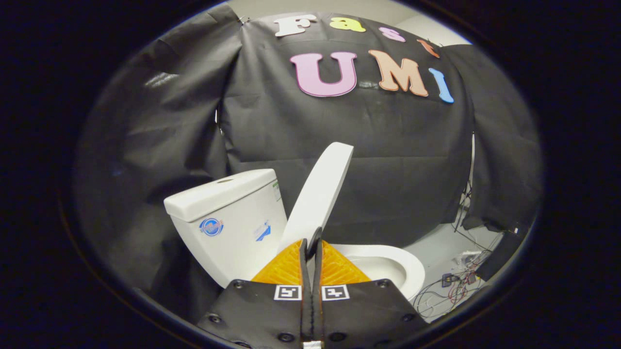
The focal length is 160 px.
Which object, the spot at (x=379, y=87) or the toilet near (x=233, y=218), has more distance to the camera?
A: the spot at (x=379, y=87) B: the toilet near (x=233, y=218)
A: the spot at (x=379, y=87)
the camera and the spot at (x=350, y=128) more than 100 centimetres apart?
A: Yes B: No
B: No
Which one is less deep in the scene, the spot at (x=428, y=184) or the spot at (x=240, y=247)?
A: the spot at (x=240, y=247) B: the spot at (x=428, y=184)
A: the spot at (x=240, y=247)
